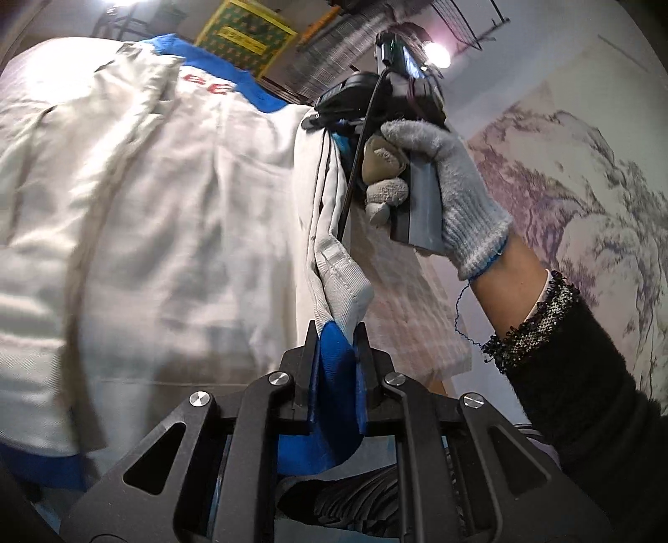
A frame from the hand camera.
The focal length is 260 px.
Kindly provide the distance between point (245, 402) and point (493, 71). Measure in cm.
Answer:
196.6 cm
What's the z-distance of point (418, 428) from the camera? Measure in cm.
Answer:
5.6 cm
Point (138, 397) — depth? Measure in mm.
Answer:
103 mm
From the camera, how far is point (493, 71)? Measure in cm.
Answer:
107.4 cm
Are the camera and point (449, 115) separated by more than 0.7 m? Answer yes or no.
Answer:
yes
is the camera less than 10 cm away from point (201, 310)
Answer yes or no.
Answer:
no
